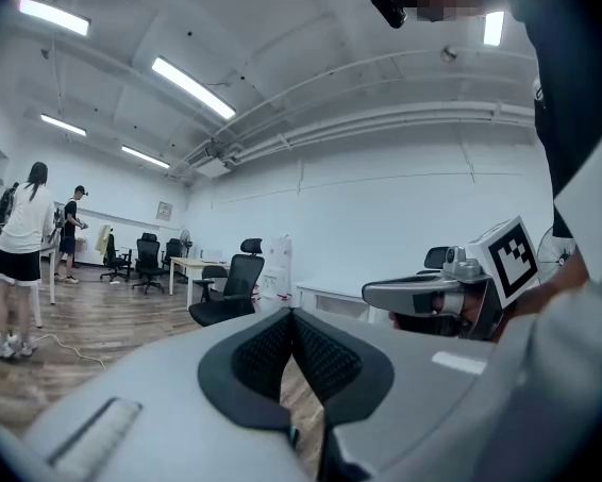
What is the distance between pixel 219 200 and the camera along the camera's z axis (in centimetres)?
353.5

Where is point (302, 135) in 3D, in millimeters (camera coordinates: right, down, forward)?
(41, -1517, 2054)

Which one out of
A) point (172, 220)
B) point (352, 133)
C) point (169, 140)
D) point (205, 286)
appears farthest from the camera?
point (172, 220)

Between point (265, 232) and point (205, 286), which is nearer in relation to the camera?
point (205, 286)

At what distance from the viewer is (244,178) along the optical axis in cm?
321.6

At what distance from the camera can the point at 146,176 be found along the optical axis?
3.235 meters

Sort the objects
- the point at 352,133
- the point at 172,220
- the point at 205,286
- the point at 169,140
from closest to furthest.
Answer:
the point at 205,286, the point at 352,133, the point at 169,140, the point at 172,220

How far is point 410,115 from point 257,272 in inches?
97.99

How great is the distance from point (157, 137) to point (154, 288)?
343.9 cm

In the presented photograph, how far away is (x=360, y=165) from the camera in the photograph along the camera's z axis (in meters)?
2.094

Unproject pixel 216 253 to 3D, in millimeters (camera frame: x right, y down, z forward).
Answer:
(-1617, 257, 2839)

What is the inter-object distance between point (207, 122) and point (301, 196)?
7.746 feet

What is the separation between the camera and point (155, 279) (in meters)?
3.071

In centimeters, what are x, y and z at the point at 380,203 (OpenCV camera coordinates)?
(101.0, -46.4, 191.4)

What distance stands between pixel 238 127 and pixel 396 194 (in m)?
3.091

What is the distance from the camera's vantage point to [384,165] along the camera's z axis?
193.1 cm

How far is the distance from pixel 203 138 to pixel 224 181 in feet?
3.694

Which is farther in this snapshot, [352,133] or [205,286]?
[352,133]

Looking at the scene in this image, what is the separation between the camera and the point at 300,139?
2.079 m

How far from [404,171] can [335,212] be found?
1.070m

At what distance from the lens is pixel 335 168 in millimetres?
2259

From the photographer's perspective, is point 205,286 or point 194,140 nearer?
point 205,286

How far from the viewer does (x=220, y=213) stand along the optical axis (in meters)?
3.441
